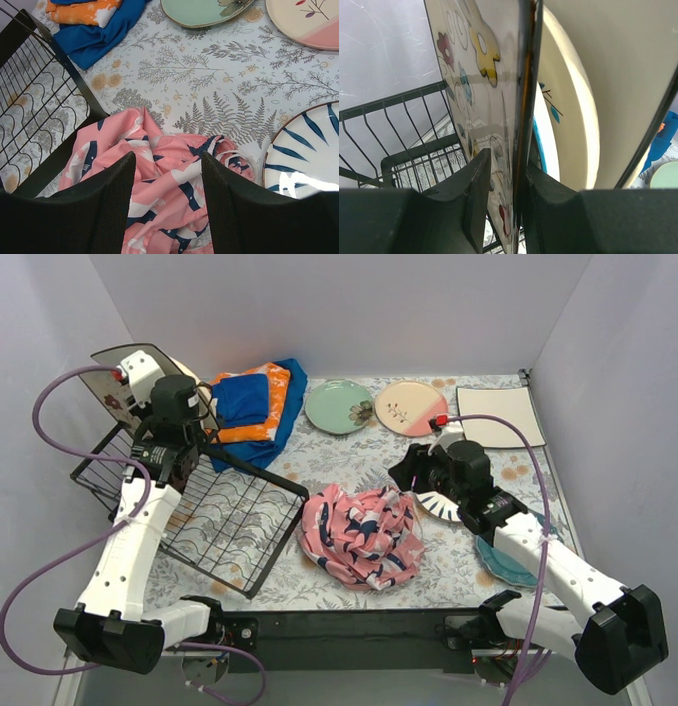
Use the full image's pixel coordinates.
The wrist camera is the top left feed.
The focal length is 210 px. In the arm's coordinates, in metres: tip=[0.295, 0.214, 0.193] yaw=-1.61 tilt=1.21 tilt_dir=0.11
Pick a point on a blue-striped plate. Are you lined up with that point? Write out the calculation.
Blue-striped plate: pixel (306, 159)
Where the gripper would land if lowered vertically: (213, 176)
Gap right in the picture ≈ 0.120 m
Gap up in the picture ≈ 0.017 m
Picture right, in the arm's axes = (cos(yaw), sin(yaw)) = (cos(-1.61), sin(-1.61)) = (-0.039, -0.999)
Picture up, in the arm's axes = (-sin(yaw), cos(yaw)) = (0.999, -0.039)
Move = gap right × picture right + gap up × picture up = 0.120 × (-0.039, -0.999) + 0.017 × (0.999, -0.039) = (0.012, -0.121) m
Target = tip + move = (0.295, 0.214) + (0.012, -0.121) = (0.307, 0.093) m
Length of the move = √(0.012² + (-0.121)²) = 0.122 m
Lined up (within 0.02 m)? 0.122 ≥ 0.02, so no
